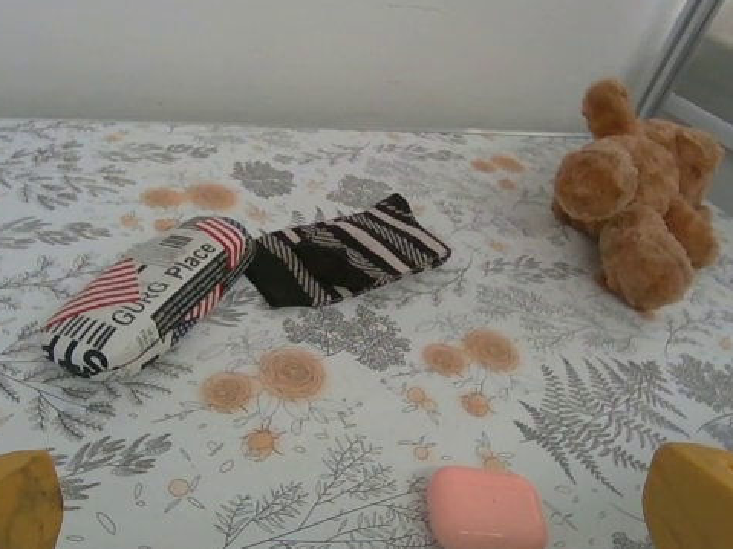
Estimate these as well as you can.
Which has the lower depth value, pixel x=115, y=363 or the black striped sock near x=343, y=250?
pixel x=115, y=363

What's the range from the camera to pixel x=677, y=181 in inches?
roughly 24.3 inches

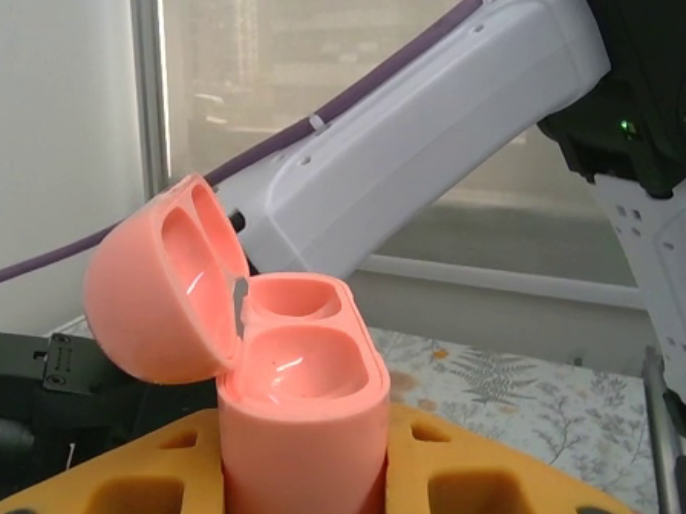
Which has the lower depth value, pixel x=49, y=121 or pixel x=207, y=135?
pixel x=49, y=121

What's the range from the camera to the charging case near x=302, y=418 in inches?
roughly 2.6 inches

